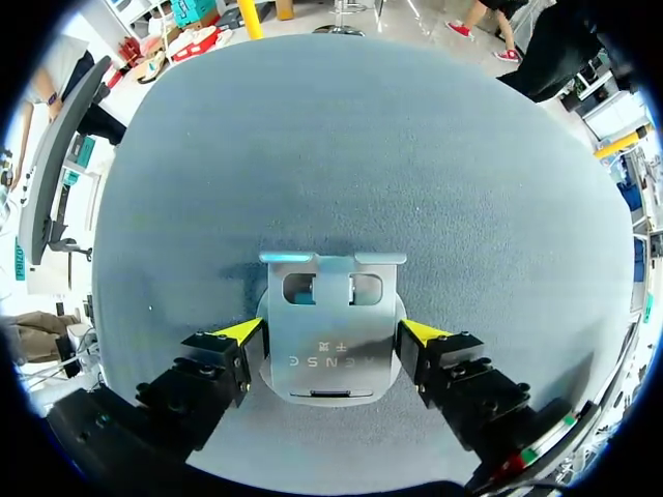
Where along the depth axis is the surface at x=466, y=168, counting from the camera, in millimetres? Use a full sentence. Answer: The z-distance from the camera to the surface at x=466, y=168 is 119 millimetres.
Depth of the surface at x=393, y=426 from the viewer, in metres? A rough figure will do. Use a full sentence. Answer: From where the picture was taken, the surface at x=393, y=426 is about 0.10 metres away.
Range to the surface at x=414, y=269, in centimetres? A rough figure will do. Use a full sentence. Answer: In camera coordinates, the surface at x=414, y=269 has a depth of 11 centimetres.
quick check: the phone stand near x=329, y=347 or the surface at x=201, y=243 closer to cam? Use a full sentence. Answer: Comparing how far the phone stand near x=329, y=347 and the surface at x=201, y=243 are from the camera, the nearer is the phone stand near x=329, y=347.
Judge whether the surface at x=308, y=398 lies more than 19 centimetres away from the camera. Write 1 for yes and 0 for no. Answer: 0
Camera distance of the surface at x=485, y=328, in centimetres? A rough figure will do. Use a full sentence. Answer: From the viewpoint of this photo, the surface at x=485, y=328 is 11 centimetres away.
